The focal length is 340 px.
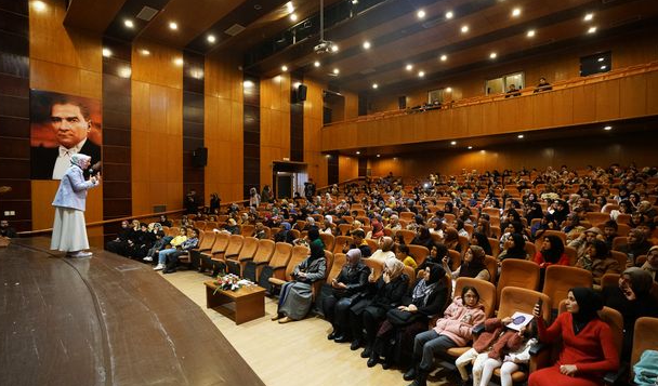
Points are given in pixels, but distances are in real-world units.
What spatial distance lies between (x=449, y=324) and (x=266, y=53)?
11.0 m

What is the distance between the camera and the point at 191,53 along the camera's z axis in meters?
11.5

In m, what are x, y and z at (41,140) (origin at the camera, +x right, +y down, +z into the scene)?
(-7.21, -1.33, 8.55)

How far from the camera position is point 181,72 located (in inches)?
441

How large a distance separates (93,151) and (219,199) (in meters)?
3.69

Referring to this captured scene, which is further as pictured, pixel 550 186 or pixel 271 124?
pixel 271 124

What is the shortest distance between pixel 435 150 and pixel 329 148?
4793mm

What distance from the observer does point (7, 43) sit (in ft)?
26.7

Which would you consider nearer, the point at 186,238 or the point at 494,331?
the point at 494,331

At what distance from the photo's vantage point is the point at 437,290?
3.14m

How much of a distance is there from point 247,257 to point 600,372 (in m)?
4.86

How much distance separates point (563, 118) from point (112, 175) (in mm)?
13228

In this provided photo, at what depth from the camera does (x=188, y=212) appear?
10.9 meters

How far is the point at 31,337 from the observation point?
1.32 m

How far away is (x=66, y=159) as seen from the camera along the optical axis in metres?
8.82

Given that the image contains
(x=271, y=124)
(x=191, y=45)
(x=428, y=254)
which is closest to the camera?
(x=428, y=254)

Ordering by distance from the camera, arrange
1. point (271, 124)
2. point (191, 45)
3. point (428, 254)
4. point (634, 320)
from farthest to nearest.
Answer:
1. point (271, 124)
2. point (191, 45)
3. point (428, 254)
4. point (634, 320)

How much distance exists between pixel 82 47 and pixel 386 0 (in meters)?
8.17

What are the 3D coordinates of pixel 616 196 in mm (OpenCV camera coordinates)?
(5971, 69, 6939)

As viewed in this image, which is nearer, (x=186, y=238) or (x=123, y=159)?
(x=186, y=238)

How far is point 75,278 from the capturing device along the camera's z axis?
232cm

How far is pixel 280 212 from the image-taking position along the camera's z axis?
9.50m

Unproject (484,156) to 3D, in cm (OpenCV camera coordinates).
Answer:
(642, -152, 1387)
